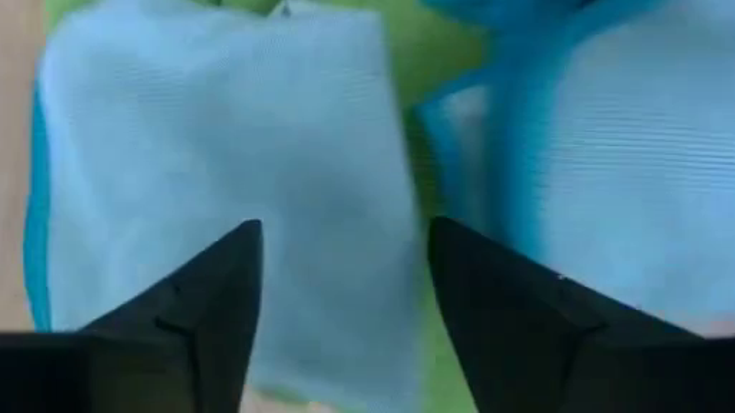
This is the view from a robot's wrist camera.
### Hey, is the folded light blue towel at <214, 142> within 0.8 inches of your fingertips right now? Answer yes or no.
no

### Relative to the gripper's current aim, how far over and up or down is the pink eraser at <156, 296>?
I can't see the pink eraser here.

